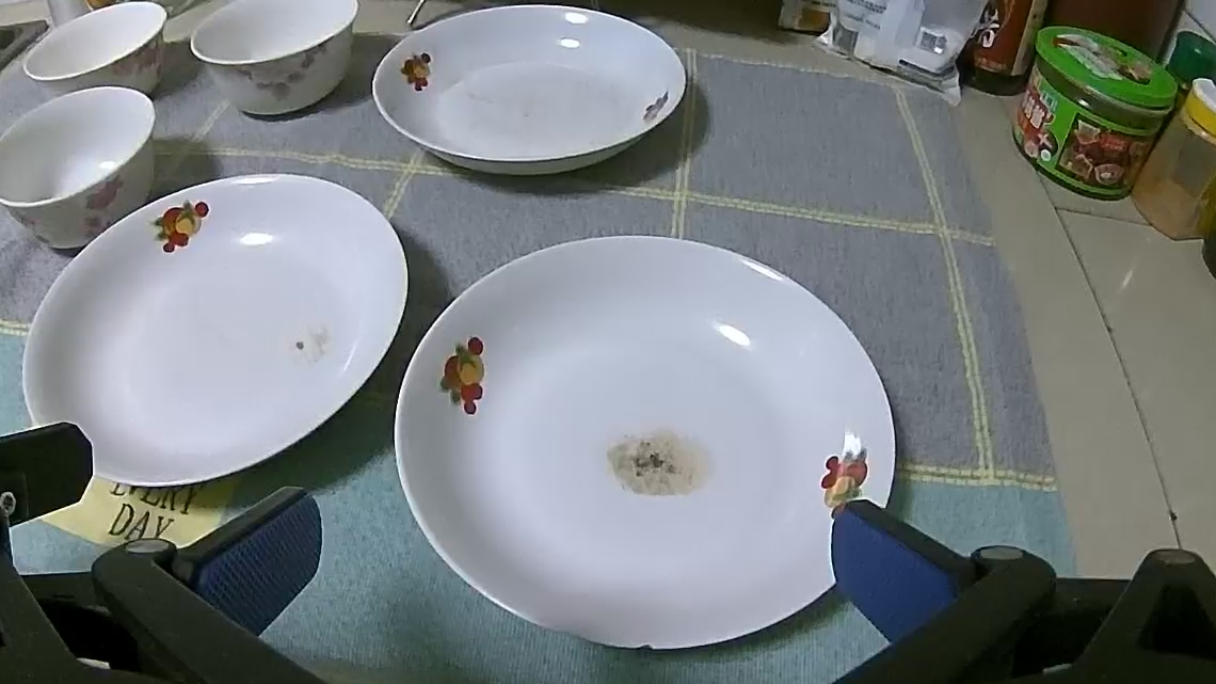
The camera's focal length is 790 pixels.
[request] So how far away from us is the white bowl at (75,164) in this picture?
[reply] ~402 mm.
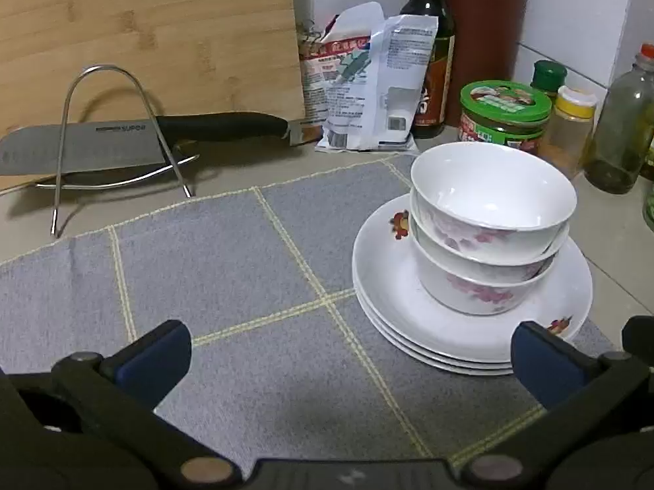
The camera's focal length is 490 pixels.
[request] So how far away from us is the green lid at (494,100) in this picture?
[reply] ~505 mm.
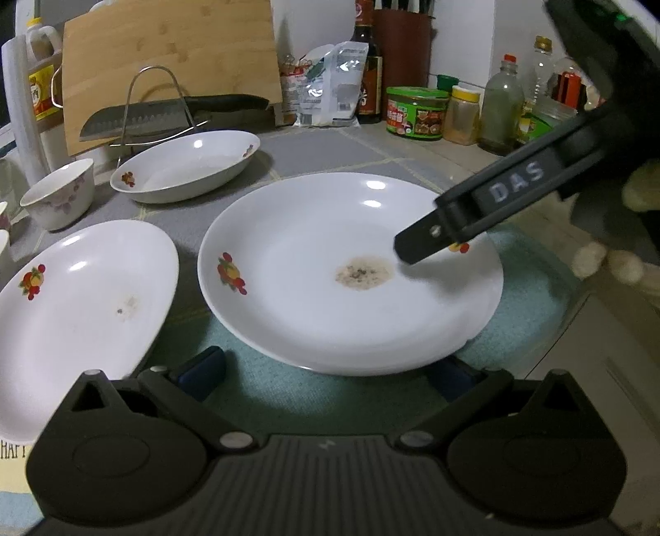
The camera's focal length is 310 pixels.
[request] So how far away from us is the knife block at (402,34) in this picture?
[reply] ~410 mm.
